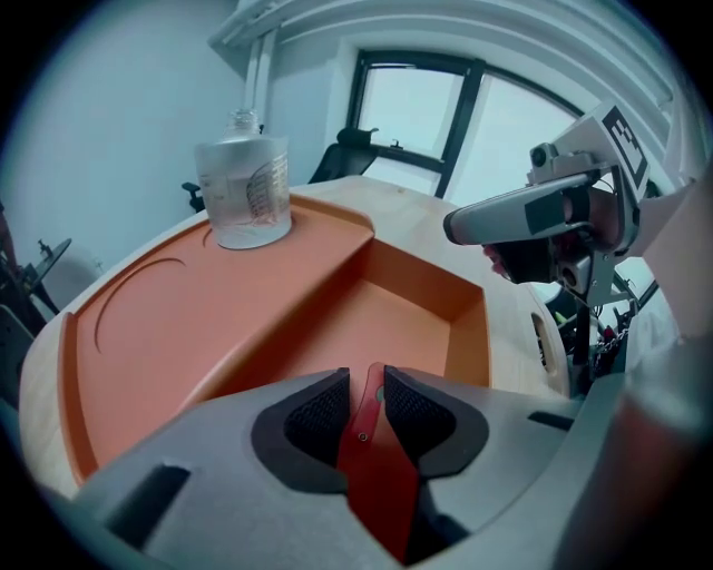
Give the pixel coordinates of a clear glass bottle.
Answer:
[243, 188]

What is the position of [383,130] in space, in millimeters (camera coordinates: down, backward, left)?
(-1263, -1086, -179)

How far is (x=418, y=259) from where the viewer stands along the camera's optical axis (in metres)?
0.15

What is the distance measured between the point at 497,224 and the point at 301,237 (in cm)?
13.6

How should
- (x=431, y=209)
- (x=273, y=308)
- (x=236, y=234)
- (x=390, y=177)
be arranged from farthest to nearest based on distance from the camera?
(x=390, y=177)
(x=431, y=209)
(x=236, y=234)
(x=273, y=308)

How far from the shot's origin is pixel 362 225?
0.15 metres

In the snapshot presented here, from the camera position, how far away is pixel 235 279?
84mm

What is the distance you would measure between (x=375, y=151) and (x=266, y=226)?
1143 millimetres

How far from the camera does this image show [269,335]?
70 millimetres

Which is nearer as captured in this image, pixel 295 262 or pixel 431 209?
pixel 295 262

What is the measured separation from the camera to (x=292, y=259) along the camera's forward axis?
0.344 ft

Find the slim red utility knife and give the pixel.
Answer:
[373, 469]

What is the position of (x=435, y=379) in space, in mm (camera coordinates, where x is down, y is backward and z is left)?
(53, -83, -41)

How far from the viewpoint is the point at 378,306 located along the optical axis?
0.18 m

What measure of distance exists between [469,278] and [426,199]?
52.3 centimetres

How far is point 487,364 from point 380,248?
0.13 metres

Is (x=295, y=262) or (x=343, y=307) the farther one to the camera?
(x=343, y=307)

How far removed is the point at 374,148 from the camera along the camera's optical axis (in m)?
0.91

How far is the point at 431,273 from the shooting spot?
6.15 inches
